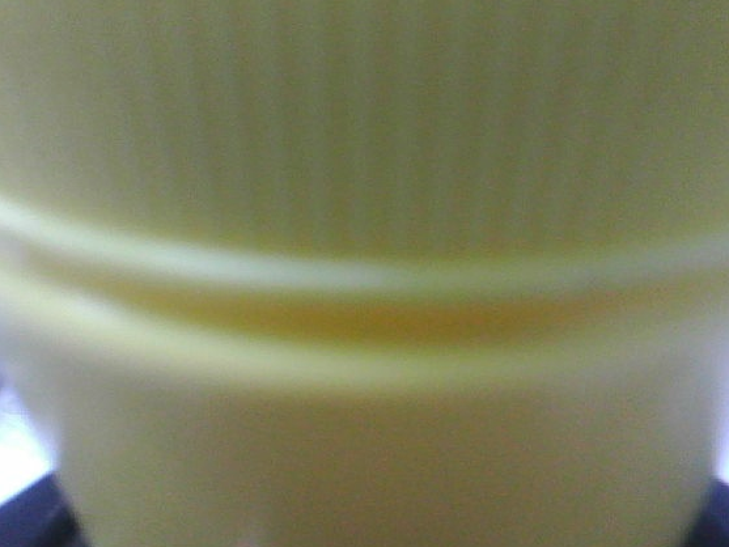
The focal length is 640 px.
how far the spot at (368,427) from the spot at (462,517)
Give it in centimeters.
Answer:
Best guess: 3.3 cm.
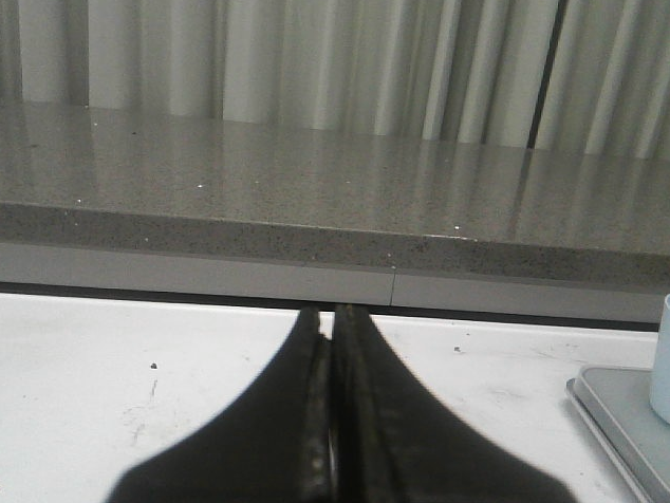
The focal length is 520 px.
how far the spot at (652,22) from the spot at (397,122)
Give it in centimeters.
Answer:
Best guess: 56.9 cm.
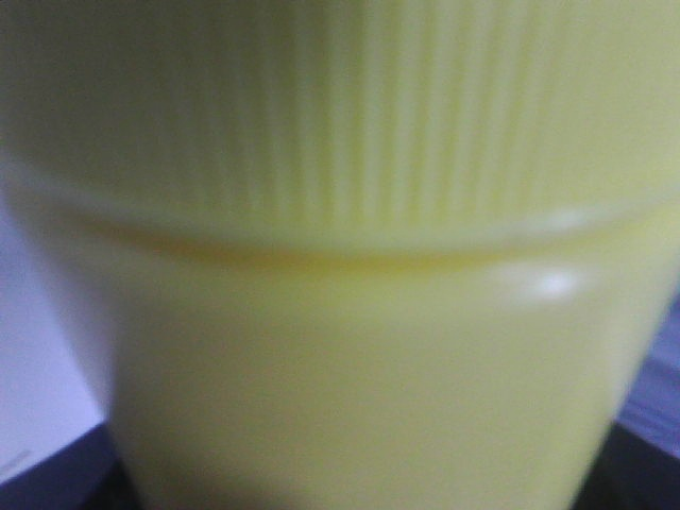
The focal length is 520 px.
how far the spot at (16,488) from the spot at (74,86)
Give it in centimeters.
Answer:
Best guess: 4.3 cm.
